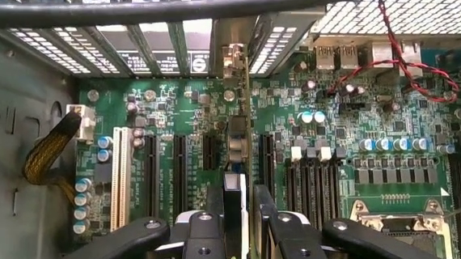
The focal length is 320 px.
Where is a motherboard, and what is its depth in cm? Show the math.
Pixel: (361, 153)
Endpoints: (79, 141), (451, 161)
Apparent size = sqrt((451 - 79)**2 + (161 - 141)**2) = 373 px
Actual size ~ 27.4 cm
Depth = focal length * actual size / apparent size = 320 * 27.4 / 373 = 23.5 cm
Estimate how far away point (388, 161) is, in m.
0.23
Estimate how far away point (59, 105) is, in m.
0.22
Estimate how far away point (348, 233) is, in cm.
9.9
